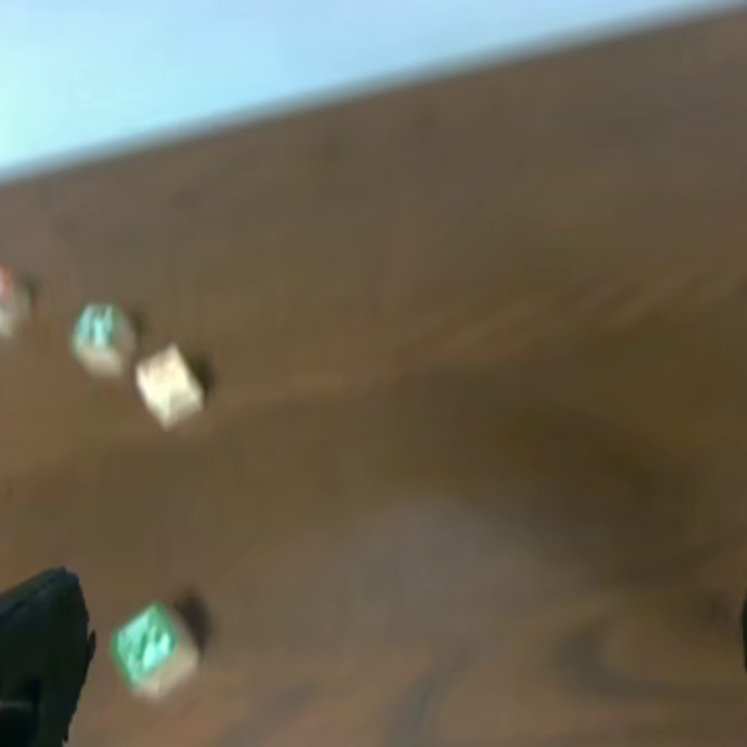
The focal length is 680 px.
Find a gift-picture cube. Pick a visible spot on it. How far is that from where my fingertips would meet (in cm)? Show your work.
Where the fingertips would meet: at (403, 617), depth: about 9.5 cm
Gift-picture cube: at (104, 330), depth: about 47.3 cm
Ahead = object depth - fingertip depth = 47.3 - 9.5 = 37.8 cm
Right of the fingertips: about -21.1 cm
Down from the fingertips: about -6.3 cm
Distance = sqrt(ahead^2 + right^2 + down^2) = sqrt(37.8^2 + (-21.1)^2 + (-6.3)^2) = 43.7 cm
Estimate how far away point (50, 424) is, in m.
0.470
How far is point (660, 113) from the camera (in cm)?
57.3
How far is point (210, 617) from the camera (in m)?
0.378
